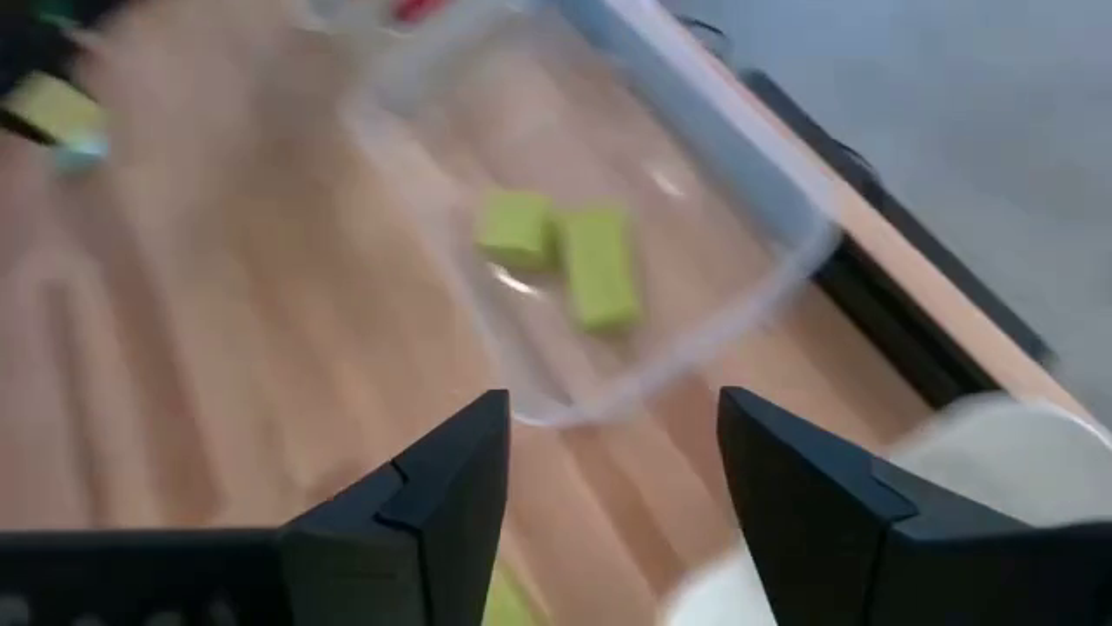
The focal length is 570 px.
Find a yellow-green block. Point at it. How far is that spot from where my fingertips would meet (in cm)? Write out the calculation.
Where the fingertips would meet: pixel (621, 409), depth ≈ 10.9 cm
Yellow-green block: pixel (596, 251), depth ≈ 28.0 cm
Ahead = object depth - fingertip depth = 28.0 - 10.9 = 17.1 cm
Right of the fingertips ≈ 0.4 cm
Down from the fingertips ≈ -4.9 cm
Distance = √(ahead² + right² + down²) = √(17.1² + 0.4² + (-4.9)²) = 17.8 cm
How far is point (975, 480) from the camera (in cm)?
21.4
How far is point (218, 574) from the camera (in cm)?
3.6
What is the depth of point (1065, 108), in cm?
105.9
